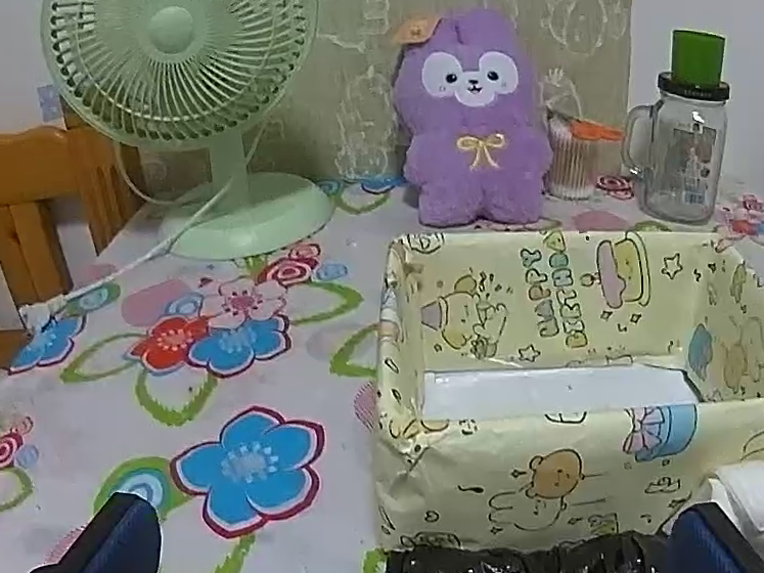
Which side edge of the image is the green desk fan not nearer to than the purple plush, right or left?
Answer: right
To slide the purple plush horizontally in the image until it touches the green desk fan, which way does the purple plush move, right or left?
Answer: left
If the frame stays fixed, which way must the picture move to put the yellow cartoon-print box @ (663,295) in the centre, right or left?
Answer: left
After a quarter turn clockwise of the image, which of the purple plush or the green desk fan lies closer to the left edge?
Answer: the purple plush
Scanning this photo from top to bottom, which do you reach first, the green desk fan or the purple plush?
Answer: the green desk fan
